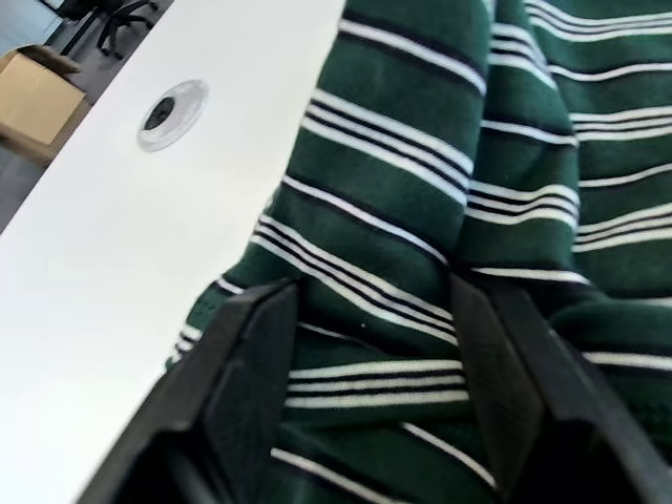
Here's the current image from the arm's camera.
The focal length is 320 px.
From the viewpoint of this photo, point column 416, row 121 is nine centimetres away.
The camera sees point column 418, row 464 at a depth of eight centimetres.
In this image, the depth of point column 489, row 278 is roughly eight centimetres.
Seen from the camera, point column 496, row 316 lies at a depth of seven centimetres.
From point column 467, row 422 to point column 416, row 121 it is eight centimetres.
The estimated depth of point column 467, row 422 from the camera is eight centimetres.
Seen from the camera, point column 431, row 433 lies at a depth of eight centimetres.
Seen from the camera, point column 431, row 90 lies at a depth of nine centimetres.
